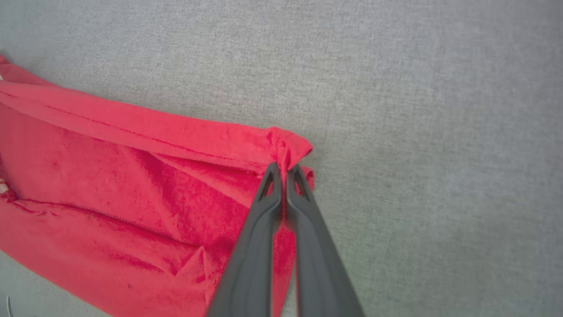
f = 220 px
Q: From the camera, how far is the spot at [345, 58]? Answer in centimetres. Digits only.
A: 15.7
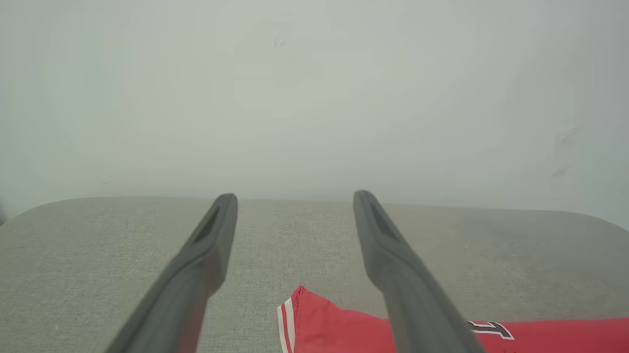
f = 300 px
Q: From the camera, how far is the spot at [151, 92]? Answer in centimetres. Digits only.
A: 58.8
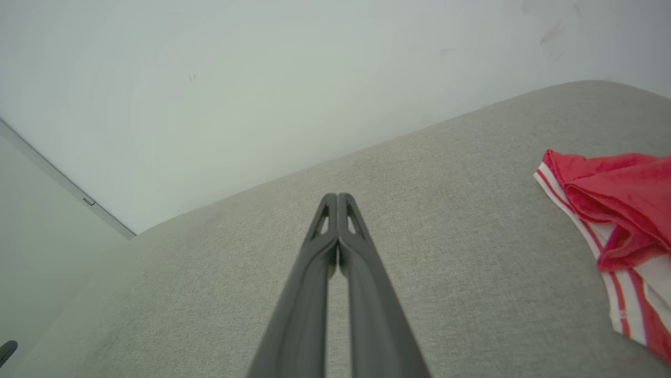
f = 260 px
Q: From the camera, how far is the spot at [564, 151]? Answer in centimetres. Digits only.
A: 26.9
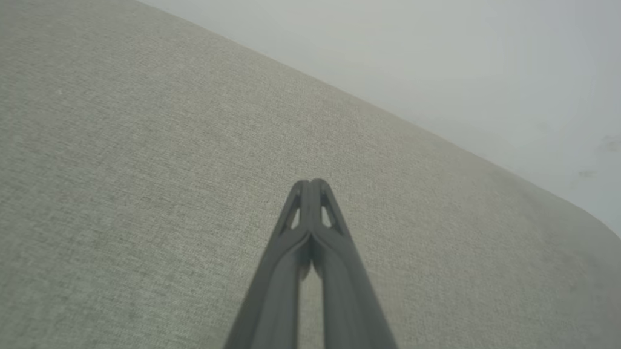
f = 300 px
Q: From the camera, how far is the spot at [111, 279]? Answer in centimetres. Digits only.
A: 15.7
